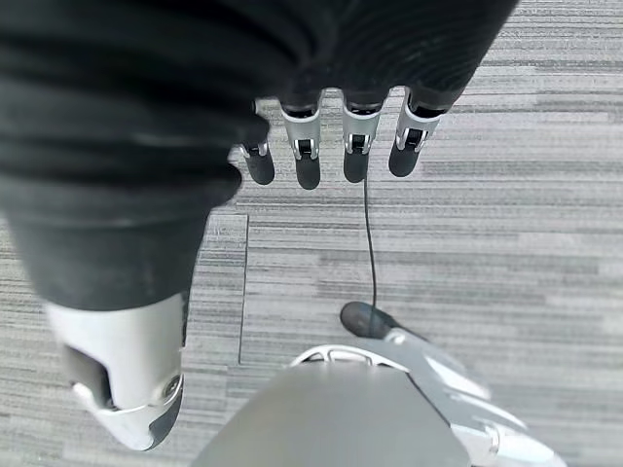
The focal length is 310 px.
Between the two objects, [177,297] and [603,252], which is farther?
[603,252]

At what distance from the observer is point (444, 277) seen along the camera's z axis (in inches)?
21.04

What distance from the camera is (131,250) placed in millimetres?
59

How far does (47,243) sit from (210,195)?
3.0 cm

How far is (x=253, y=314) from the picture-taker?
571 mm

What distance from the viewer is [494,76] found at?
543 mm

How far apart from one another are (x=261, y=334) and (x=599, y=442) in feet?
1.925

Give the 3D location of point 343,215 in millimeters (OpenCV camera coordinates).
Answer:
(85, -59, 563)

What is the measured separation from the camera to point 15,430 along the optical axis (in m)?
0.640

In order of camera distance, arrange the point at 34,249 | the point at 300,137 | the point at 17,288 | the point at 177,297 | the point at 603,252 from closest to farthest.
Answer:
the point at 34,249
the point at 177,297
the point at 300,137
the point at 603,252
the point at 17,288

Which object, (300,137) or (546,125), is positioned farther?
(546,125)

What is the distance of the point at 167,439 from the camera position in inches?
22.80

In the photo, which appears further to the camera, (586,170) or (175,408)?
(586,170)

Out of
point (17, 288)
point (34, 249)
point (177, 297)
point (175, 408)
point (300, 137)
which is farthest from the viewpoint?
point (17, 288)

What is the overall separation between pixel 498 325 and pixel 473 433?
39.6 cm

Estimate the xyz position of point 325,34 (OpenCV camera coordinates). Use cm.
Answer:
(0.5, -4.0, 5.9)

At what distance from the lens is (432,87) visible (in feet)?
0.308

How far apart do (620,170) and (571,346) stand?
0.306 meters

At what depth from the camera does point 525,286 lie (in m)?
0.519

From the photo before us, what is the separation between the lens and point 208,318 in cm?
58.4

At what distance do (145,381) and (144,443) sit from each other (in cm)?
4.4

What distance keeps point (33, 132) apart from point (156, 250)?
27 mm

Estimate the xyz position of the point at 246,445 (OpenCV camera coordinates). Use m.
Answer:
(-0.021, 0.082, 0.128)
